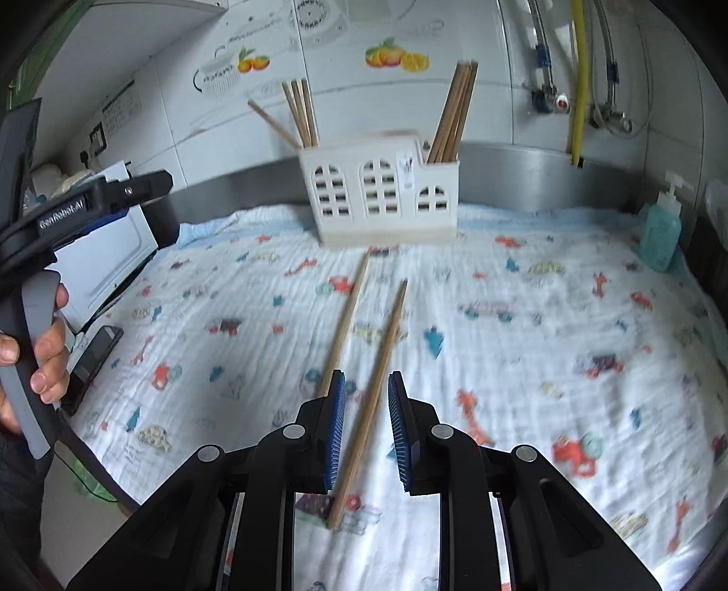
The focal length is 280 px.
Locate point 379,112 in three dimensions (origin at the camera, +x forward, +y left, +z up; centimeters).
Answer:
(37.2, -2.7, 31.9)

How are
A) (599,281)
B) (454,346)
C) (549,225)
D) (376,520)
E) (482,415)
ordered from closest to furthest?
(376,520) → (482,415) → (454,346) → (599,281) → (549,225)

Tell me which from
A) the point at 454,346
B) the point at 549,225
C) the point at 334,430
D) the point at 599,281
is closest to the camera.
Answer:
the point at 334,430

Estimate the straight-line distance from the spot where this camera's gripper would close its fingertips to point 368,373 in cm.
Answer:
8.8

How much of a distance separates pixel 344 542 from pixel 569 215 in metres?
0.545

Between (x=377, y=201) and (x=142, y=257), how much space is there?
544 mm

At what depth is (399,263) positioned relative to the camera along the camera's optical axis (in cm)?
32.3

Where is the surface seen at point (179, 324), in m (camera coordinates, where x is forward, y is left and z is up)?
(0.300, 0.233, -0.020)

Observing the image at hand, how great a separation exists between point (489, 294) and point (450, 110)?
0.190 metres

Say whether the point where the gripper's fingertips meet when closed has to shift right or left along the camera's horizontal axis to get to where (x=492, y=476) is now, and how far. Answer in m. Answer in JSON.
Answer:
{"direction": "right", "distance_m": 0.035}

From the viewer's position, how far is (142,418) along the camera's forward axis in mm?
198

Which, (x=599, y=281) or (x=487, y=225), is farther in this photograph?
(x=487, y=225)

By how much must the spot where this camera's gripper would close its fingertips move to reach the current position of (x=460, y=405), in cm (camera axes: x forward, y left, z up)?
(5.4, -6.8, -3.2)

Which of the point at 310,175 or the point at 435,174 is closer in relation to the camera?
the point at 435,174

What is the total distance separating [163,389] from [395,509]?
0.244 meters

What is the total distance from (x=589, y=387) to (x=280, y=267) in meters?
0.370

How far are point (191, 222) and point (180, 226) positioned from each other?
28 millimetres

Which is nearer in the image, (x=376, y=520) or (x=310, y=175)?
(x=376, y=520)

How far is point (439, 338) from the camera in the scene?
0.753 ft

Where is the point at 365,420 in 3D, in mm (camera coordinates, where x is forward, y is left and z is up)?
(184, -2, -77)

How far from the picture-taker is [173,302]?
0.341 metres

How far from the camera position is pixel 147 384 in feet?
0.752

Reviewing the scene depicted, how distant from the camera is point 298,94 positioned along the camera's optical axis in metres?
0.283

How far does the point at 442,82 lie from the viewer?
31.7 cm

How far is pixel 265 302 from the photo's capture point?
0.307 m

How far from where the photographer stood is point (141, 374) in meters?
0.243

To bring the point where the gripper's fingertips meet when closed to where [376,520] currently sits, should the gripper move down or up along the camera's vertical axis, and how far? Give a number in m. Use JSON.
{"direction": "down", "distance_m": 0.088}
